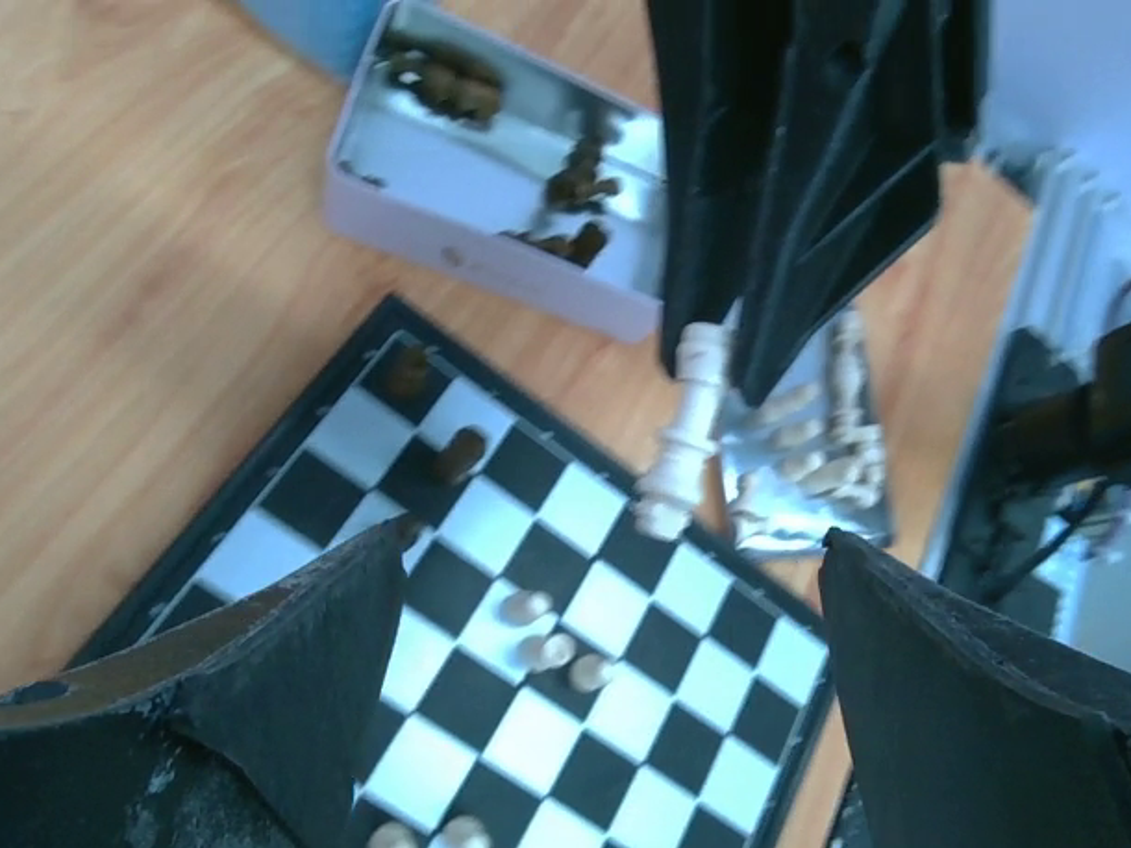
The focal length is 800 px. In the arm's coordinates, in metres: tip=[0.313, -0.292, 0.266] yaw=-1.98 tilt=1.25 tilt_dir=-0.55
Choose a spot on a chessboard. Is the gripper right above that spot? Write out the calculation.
Chessboard: pixel (622, 782)
Where the gripper would land: (395, 649)
Error right in the image ~ 0.108 m
Error up in the image ~ -0.057 m
Image right, in the arm's axes = (cos(yaw), sin(yaw)) = (cos(-1.98), sin(-1.98)) = (-0.398, -0.917)
Image up, in the arm's axes = (-sin(yaw), cos(yaw)) = (0.917, -0.398)
Move = error right * image right + error up * image up = 0.108 * (-0.398, -0.917) + (-0.057) * (0.917, -0.398) = (-0.095, -0.076) m
New position = tip + move = (0.313, -0.292) + (-0.095, -0.076) = (0.218, -0.368) m
Distance to move = sqrt((-0.095)**2 + (-0.076)**2) = 0.122 m
Lined up (within 0.02 m)? 0.122 >= 0.02, so no
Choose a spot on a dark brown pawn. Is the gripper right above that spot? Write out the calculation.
Dark brown pawn: pixel (458, 458)
Where the gripper would land: (395, 649)
Error right in the image ~ 0.010 m
Error up in the image ~ 0.077 m
Image right, in the arm's axes = (cos(yaw), sin(yaw)) = (cos(-1.98), sin(-1.98)) = (-0.398, -0.917)
Image up, in the arm's axes = (-sin(yaw), cos(yaw)) = (0.917, -0.398)
Move = error right * image right + error up * image up = 0.010 * (-0.398, -0.917) + 0.077 * (0.917, -0.398) = (0.067, -0.040) m
New position = tip + move = (0.313, -0.292) + (0.067, -0.040) = (0.380, -0.332) m
Distance to move = sqrt(0.067**2 + (-0.040)**2) = 0.078 m
Lined up (within 0.02 m)? 0.078 >= 0.02, so no
